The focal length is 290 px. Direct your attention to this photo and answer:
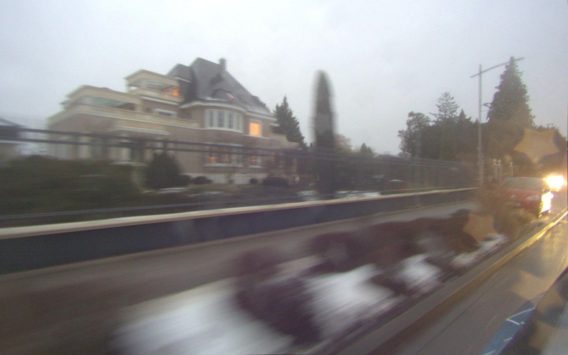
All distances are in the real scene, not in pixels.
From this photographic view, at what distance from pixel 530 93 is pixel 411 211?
3775 centimetres

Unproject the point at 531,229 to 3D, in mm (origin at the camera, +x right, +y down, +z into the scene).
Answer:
(6683, 1419, 7825)

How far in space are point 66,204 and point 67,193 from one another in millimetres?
277

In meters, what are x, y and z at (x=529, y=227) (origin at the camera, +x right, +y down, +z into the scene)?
(6.87, 1.42, 8.10)

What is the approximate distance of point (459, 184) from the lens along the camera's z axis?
16.9m

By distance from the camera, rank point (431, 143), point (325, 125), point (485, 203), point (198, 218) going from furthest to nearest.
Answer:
point (431, 143) > point (325, 125) > point (485, 203) > point (198, 218)

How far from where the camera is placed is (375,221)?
27.8 feet

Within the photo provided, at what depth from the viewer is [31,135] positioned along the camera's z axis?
162 inches

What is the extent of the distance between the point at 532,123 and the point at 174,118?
121 feet

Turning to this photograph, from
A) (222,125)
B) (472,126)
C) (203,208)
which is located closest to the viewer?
(203,208)

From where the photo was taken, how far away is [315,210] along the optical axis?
26.7ft

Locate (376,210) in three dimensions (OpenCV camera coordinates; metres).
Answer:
(3.40, 1.24, 10.42)

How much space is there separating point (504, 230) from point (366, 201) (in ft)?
12.3

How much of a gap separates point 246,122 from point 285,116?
37.3 meters

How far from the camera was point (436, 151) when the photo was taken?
34231mm

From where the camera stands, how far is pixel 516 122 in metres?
34.7

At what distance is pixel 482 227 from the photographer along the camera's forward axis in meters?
6.16

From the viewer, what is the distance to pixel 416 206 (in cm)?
1270

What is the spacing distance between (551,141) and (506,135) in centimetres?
1040

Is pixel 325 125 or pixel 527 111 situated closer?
pixel 325 125

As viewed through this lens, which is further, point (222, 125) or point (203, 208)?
point (222, 125)

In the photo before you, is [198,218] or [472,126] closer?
[198,218]

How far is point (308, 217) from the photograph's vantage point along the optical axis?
314 inches
